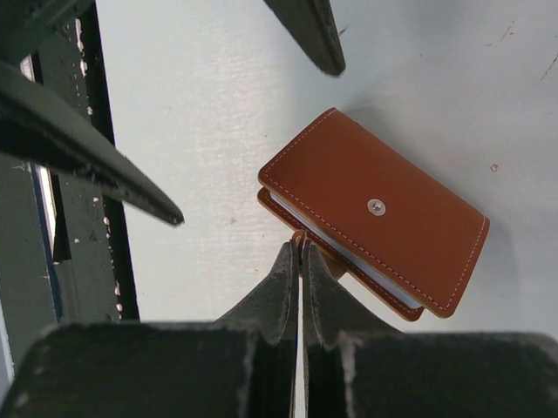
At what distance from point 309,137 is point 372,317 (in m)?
0.12

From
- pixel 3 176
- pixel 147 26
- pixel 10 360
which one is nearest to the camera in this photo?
pixel 147 26

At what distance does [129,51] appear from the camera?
0.26 metres

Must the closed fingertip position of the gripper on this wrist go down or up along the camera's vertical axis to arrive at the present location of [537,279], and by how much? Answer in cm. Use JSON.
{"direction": "down", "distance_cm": 2.3}

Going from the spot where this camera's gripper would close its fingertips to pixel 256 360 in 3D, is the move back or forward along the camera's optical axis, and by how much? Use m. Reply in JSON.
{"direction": "back", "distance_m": 0.113}

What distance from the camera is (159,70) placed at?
25.9 centimetres

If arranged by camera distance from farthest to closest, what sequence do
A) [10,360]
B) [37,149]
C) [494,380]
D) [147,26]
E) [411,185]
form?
[10,360] → [147,26] → [411,185] → [37,149] → [494,380]

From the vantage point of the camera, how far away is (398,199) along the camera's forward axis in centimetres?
17.7

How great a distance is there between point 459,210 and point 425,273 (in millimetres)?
45

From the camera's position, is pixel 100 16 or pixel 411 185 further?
pixel 100 16

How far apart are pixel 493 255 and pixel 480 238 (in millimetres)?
40

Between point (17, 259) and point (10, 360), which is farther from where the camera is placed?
point (10, 360)

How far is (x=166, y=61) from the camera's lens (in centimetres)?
25.6

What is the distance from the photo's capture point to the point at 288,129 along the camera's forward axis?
0.23m

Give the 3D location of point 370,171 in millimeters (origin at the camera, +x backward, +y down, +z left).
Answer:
(-184, -19, -46)

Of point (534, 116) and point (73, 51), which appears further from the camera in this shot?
point (73, 51)

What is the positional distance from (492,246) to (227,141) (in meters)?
0.17

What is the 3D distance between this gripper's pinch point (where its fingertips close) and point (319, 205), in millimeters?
27

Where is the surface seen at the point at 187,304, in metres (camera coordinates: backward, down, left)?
(-0.276, 0.069, 0.065)

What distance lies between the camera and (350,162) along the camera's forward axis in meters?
0.18

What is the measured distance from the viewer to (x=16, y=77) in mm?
113

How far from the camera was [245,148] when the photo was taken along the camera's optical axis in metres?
0.25

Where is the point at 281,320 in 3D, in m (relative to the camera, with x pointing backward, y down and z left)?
(-0.077, 0.023, -0.001)

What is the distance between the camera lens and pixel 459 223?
0.18 metres

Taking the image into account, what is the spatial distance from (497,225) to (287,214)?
0.12 metres

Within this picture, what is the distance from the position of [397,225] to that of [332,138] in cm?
5.5

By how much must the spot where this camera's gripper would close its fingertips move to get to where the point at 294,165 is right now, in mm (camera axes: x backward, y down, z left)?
(-26, -37, 1)
